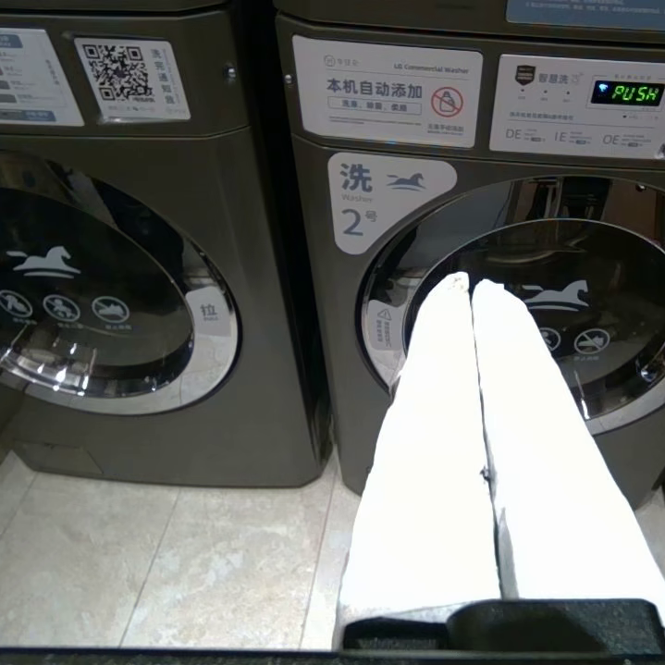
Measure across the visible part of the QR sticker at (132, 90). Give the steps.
Real size ≈ 8.4 cm
Edges: (132, 40), (133, 119)
Size in the image = √((133 - 132)² + (119 - 40)²) = 79 px
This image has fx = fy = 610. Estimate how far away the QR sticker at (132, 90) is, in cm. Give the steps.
Distance = focal length × real size / size in the image = 610 × 8.4 / 79 = 64.9 cm
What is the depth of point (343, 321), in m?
0.902
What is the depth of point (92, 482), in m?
1.347
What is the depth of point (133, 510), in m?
1.304
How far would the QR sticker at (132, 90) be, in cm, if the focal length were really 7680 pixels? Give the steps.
Distance = focal length × real size / size in the image = 7680 × 8.4 / 79 = 816.6 cm
